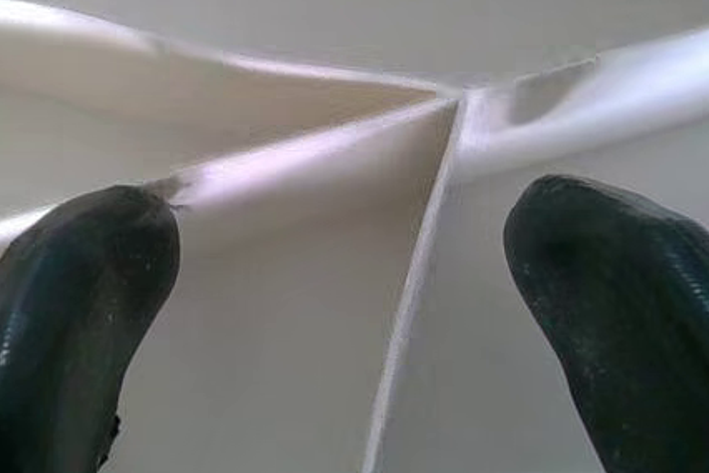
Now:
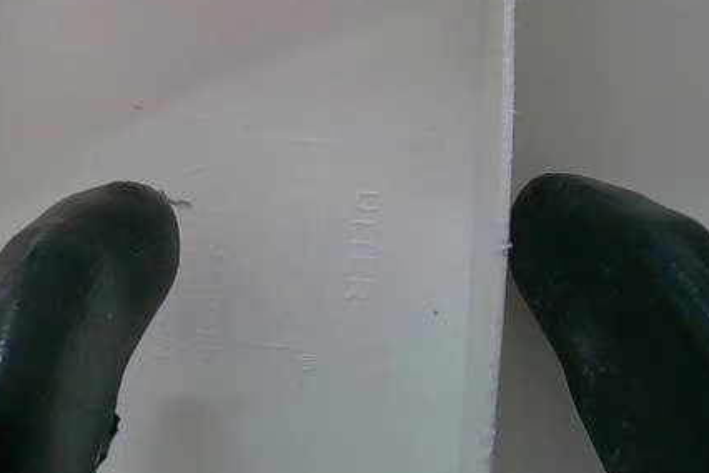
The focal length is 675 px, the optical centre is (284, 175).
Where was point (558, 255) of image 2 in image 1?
on the gripper
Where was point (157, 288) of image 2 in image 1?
on the gripper
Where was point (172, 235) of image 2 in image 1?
on the gripper
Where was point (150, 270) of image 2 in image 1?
on the gripper
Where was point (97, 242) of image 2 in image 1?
on the gripper
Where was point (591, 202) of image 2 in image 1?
on the gripper
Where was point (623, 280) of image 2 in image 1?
on the gripper
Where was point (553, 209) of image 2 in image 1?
on the gripper
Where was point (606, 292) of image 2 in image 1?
on the gripper
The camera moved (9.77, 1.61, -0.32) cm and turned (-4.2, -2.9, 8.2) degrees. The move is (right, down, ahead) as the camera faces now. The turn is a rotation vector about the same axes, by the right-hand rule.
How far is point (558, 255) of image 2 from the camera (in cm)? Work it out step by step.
Same point in image 1: it moves with the camera, so can't triangulate
Depth: about 8.5 cm
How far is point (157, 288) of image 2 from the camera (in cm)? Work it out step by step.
Same point in image 1: it moves with the camera, so can't triangulate
Depth: about 9.8 cm
